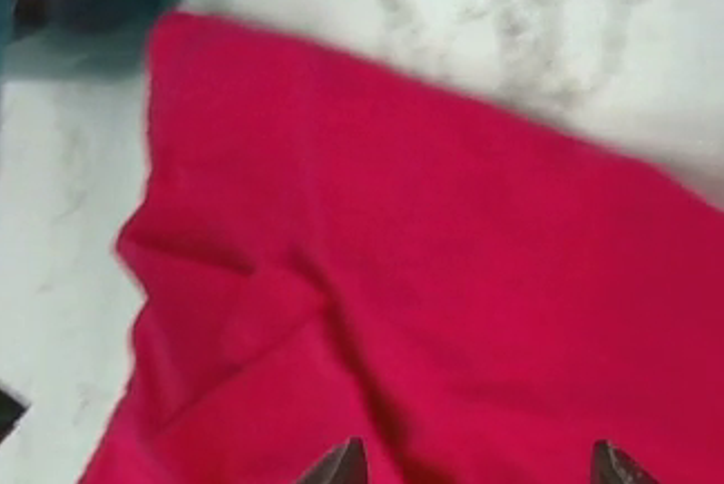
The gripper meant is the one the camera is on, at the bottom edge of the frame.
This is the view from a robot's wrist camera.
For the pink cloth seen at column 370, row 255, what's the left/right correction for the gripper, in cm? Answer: Left by 3.5cm
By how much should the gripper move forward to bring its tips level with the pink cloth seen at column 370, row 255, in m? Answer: 0.124m
